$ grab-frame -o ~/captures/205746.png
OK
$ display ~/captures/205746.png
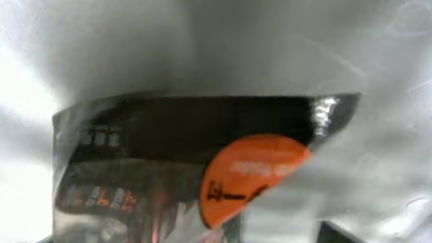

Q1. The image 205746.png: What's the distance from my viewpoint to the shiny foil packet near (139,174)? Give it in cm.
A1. approximately 6.5 centimeters

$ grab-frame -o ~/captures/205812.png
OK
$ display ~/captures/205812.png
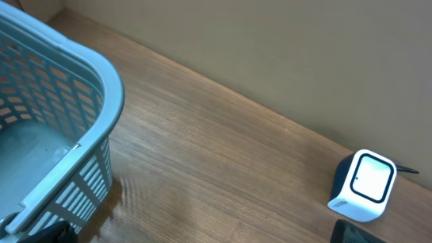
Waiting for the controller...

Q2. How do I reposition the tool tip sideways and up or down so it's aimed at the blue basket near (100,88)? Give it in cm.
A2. left by 10.9 centimeters / up by 0.5 centimeters

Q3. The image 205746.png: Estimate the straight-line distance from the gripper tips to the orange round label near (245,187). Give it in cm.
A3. approximately 3.8 centimeters

